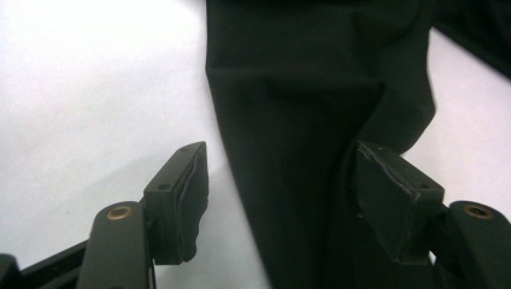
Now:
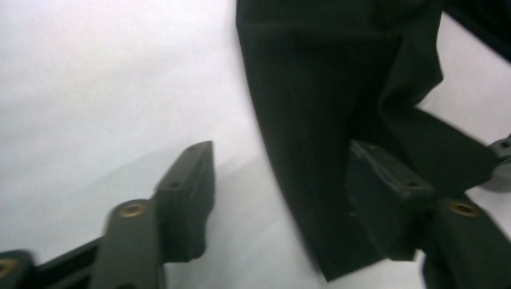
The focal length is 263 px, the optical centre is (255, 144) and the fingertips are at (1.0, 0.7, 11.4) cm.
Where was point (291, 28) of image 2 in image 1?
[262, 74]
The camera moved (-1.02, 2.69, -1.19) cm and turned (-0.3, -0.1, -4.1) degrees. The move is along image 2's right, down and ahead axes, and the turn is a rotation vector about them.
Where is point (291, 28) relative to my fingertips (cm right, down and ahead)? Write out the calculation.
In image 1: (262, 74)
Lens distortion: small
With the camera's turn undone = (262, 74) rotated by (0.3, 0.1, 4.1) degrees = (268, 73)
Parallax in y = 73 - 28 = 45 px
Pixels from centre = 73 - 144 = -71 px
Depth = (focal length * move down - pixels from centre * move ahead) / parallax = (263 * 2.69 - (-71) * (-1.19)) / 45 = (707.47 - 84.49) / 45 = 622.98 / 45 = 13.8 cm
Right of the camera = (x - centre x) * depth / focal length = (291 - 255) * 13.8 / 263 = 1.9 cm
Down from the camera = (y - centre y) * depth / focal length = (28 - 144) * 13.8 / 263 = -6.1 cm
From the fingertips = (right, down, depth) - fingertips = (1.9, -6.1, 13.8) - (1.0, 0.7, 11.4) = (0.9, -6.8, 2.4) cm
Between the fingers? no
